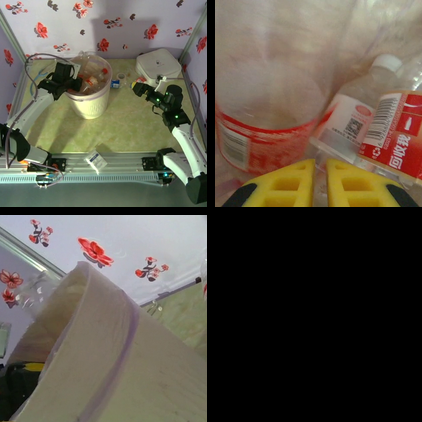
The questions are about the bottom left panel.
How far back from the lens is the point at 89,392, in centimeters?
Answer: around 22.7 centimeters
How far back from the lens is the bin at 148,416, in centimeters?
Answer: around 24.7 centimeters
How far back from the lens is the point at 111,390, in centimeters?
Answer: around 23.2 centimeters
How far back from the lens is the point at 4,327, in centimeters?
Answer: around 33.6 centimeters
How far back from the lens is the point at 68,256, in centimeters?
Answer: around 86.1 centimeters
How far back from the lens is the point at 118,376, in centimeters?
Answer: around 23.6 centimeters
